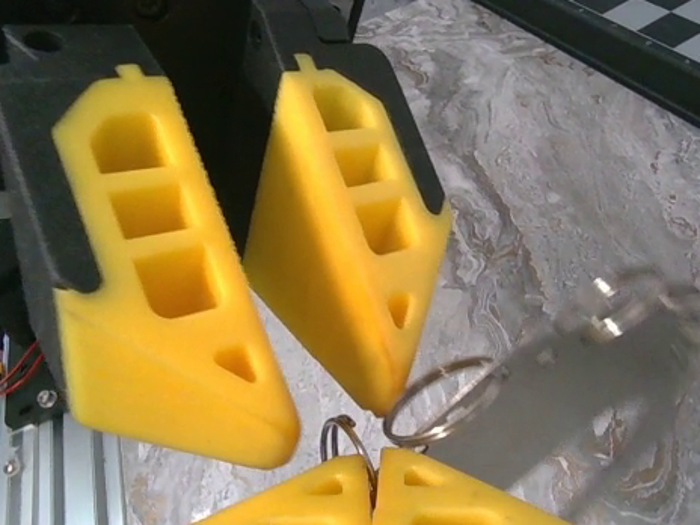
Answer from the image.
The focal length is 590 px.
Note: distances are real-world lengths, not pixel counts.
the spot at pixel <316, 171> ↔ the spot at pixel <429, 466> distance: 2 inches
depth reading for the spot at pixel <679, 285>: 15 inches
estimated depth of the spot at pixel <199, 41>: 5 inches
camera proximity the spot at pixel <429, 466> vs the spot at pixel <497, 374>: The spot at pixel <429, 466>
camera-to-spot at pixel <316, 171> distance: 4 inches
the spot at pixel <465, 127> depth (from camera): 21 inches
distance between the spot at pixel <679, 285> and the spot at pixel <465, 127>: 9 inches
